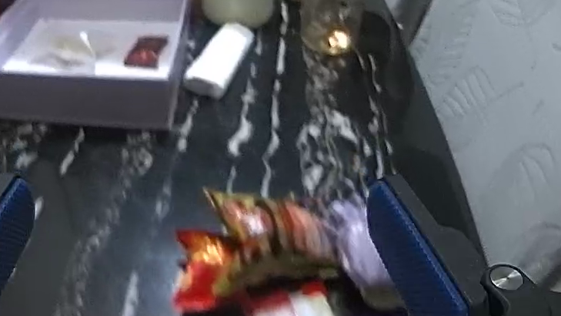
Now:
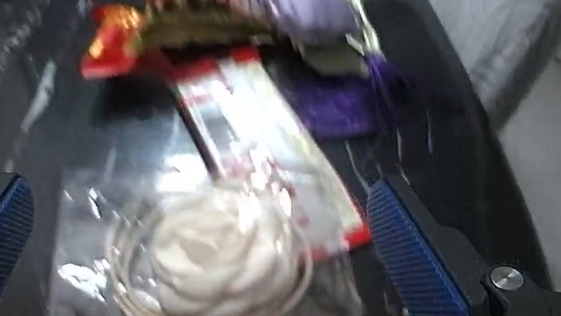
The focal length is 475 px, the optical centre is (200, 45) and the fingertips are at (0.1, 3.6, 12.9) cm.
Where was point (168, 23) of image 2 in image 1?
[252, 269]
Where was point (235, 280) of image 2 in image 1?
out of view
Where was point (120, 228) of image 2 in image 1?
out of view
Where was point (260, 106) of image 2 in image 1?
out of view
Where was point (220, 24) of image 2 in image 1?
[295, 264]
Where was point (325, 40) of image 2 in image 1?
[384, 287]
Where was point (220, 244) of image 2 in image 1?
out of view
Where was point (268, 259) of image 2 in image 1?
out of view
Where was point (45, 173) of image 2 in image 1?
out of view
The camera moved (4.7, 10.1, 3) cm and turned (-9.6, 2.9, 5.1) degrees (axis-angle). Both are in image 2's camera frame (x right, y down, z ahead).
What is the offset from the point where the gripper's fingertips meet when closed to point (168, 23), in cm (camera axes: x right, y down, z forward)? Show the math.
In image 1: (252, 269)
Lens distortion: too large to triangulate
Depth by eye ~ 26.2 cm
Right of the camera = (x - centre x) * depth / focal length = (168 - 200) * 26.2 / 475 = -1.8 cm
Down from the camera = (y - centre y) * depth / focal length = (23 - 45) * 26.2 / 475 = -1.2 cm
Offset = (right, down, depth) - fingertips = (-1.8, -1.2, 26.2) - (0.1, 3.6, 12.9) = (-1.9, -4.8, 13.3) cm
Between the fingers? no
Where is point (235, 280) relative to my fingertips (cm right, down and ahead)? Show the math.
In image 1: out of view, so can't triangulate
Depth by eye ~ 16.8 cm
Right of the camera ~ 1.3 cm
Down from the camera ~ 9.1 cm
Offset = (right, down, depth) - fingertips = (1.3, 9.1, 16.8) - (0.1, 3.6, 12.9) = (1.2, 5.5, 3.9) cm
Between the fingers? no
